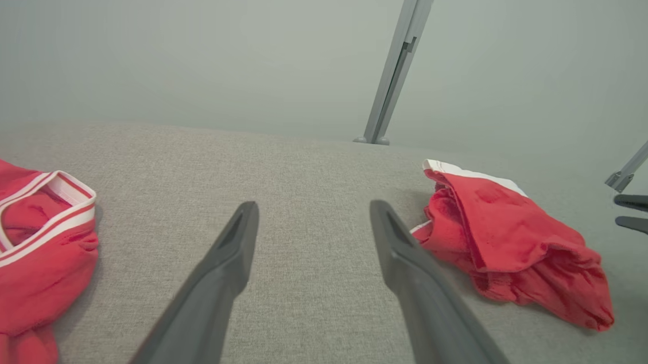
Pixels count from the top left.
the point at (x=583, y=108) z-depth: 85.5cm
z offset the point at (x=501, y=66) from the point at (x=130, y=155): 41.4cm
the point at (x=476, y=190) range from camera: 27.1cm
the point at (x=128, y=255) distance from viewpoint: 21.2cm
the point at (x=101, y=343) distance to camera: 15.7cm
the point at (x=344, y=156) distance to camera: 41.3cm
